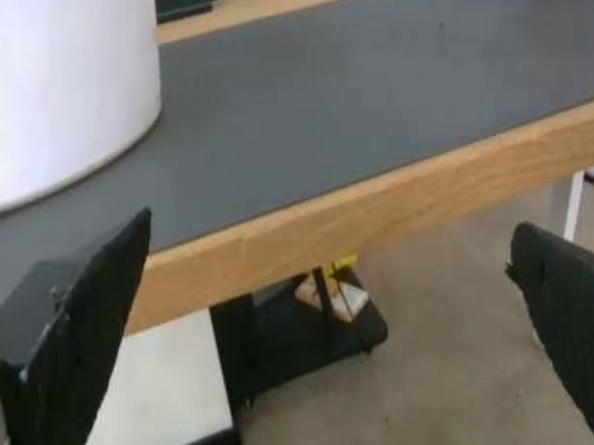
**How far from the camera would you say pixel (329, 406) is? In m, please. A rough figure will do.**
Approx. 1.18 m.

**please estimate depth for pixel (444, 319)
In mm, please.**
Approx. 1346 mm.

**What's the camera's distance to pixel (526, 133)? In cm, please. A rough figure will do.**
Approx. 24 cm.

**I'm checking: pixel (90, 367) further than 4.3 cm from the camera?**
Yes.

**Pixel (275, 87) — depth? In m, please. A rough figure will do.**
Approx. 0.35 m.

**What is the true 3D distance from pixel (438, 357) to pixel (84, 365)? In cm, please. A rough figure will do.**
Approx. 124 cm.

